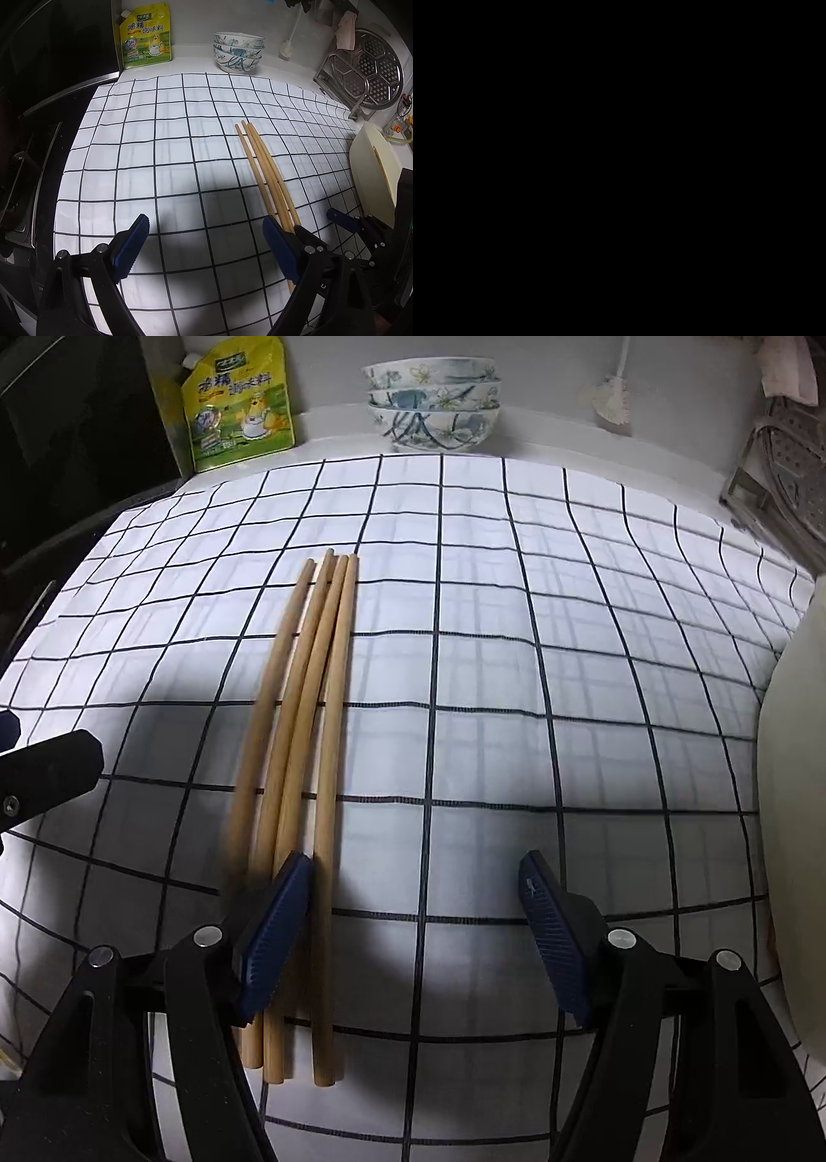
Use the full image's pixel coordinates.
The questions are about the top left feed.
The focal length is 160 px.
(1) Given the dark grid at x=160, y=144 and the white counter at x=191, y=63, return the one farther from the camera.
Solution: Farther: the white counter
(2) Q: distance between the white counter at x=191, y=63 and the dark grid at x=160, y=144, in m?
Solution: ~0.277 m
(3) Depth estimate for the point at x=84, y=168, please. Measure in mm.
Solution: Looks like 155 mm.
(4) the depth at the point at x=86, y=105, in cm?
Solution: Depth: 22.5 cm.
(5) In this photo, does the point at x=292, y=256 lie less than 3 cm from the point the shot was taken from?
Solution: No
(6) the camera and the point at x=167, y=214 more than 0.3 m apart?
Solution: No
